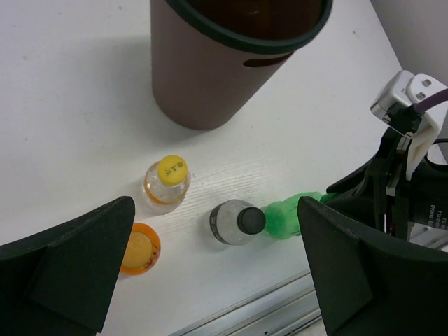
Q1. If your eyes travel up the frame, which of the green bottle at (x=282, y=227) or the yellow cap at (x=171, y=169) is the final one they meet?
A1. The yellow cap

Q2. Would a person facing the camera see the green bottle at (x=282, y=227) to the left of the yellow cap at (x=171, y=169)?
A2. Yes

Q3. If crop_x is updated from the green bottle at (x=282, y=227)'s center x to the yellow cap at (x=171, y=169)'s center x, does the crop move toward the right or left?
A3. Left

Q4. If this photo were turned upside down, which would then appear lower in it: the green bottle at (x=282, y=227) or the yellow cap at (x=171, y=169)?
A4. The yellow cap

